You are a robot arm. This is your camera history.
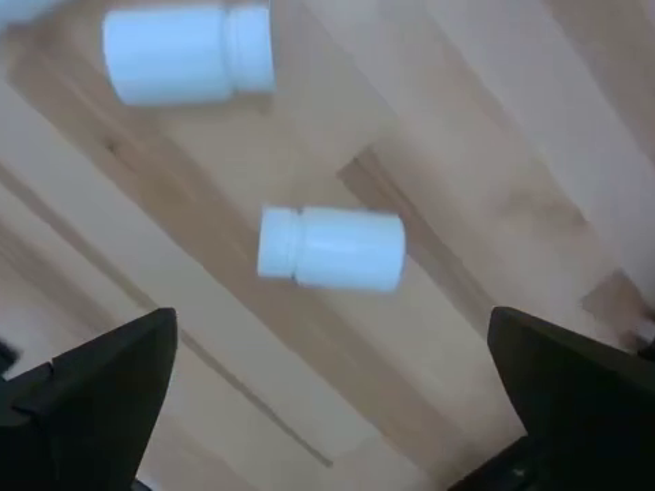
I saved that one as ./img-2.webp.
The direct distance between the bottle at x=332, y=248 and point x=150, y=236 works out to 104 mm.
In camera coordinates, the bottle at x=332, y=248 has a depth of 212 mm.
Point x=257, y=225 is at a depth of 243 mm.
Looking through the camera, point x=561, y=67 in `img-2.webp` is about 237 mm away.
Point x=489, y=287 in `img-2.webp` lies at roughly 267 mm from the camera.
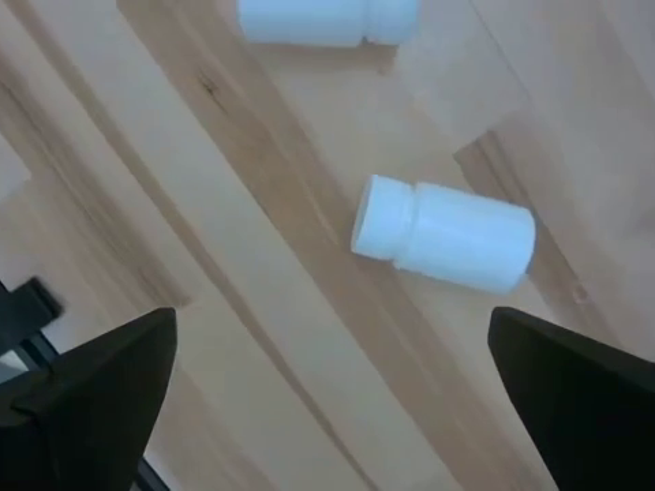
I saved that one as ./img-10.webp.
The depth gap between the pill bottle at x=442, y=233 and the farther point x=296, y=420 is 55 mm.
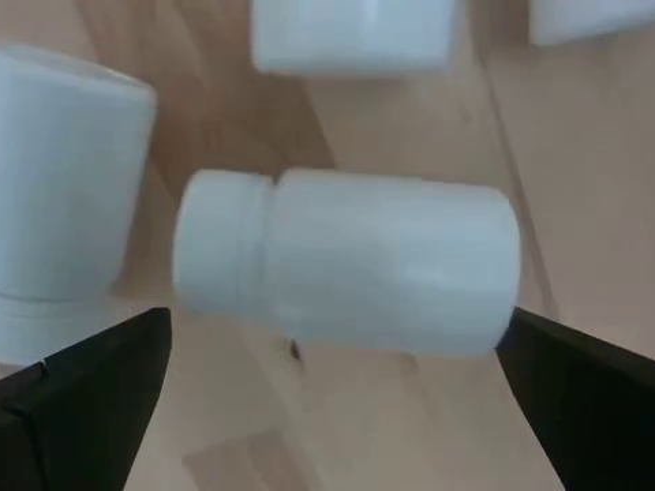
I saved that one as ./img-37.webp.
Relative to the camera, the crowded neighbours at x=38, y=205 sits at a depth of 89 mm.
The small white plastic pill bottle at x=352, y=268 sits 90 mm from the camera.
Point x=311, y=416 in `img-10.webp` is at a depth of 239 mm.
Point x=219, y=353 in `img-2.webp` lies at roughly 263 mm from the camera.
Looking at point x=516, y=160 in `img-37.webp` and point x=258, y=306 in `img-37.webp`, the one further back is point x=516, y=160 in `img-37.webp`.
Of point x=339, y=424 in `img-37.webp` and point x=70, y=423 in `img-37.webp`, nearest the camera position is point x=70, y=423 in `img-37.webp`.
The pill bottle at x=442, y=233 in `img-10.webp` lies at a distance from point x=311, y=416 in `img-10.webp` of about 125 mm.
